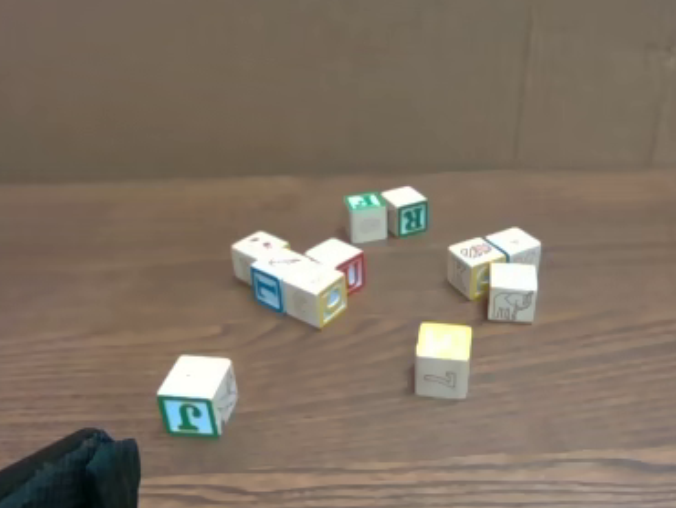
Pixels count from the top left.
**open gripper how much for the green-lettered cube at <198, 390>? Tell me briefly.**
4.1 centimetres, roughly.

**From this vantage point, how far off is the green-edged cube at <364, 205>? Tell me briefly.**
48.2 centimetres or so.

**Straight-line distance, the green-lettered cube at <198, 390> to the green-edged cube at <364, 205>? Tell me briefly.**
Just about 22.3 centimetres.

